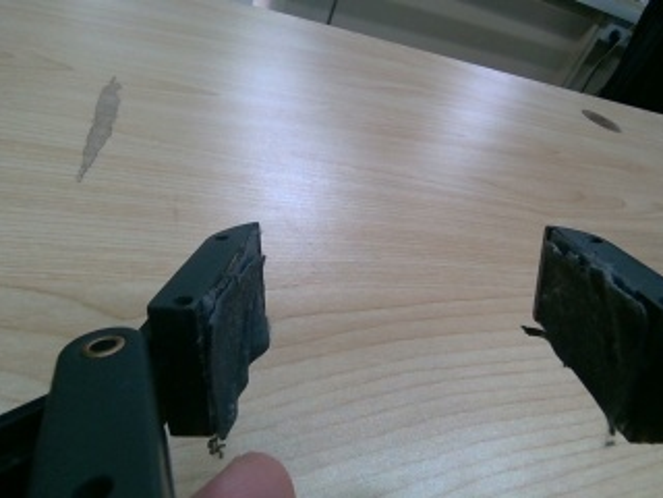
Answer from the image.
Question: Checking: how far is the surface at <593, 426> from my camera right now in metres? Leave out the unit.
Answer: 0.156

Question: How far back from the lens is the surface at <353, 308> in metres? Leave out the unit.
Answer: 0.164

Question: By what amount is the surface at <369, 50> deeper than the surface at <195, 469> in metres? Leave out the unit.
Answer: 0.304

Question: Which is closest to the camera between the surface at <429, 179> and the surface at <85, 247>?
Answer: surface at <85, 247>

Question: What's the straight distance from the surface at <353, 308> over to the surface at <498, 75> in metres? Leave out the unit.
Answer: 0.429

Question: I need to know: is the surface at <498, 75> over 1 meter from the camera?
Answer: no

